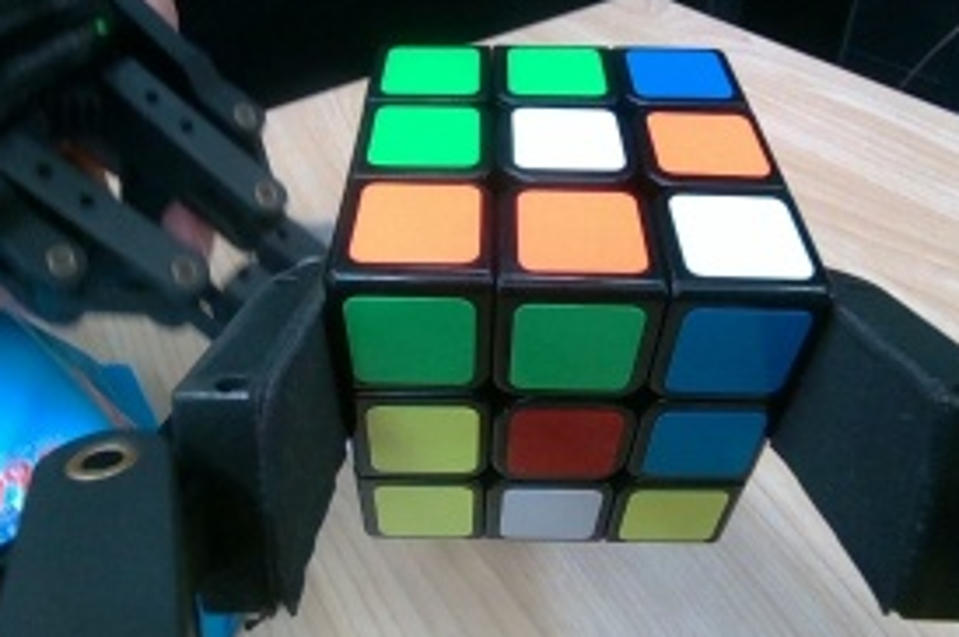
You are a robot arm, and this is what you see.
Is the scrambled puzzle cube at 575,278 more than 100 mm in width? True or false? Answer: False.
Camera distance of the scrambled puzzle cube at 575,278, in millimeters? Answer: 72 mm.
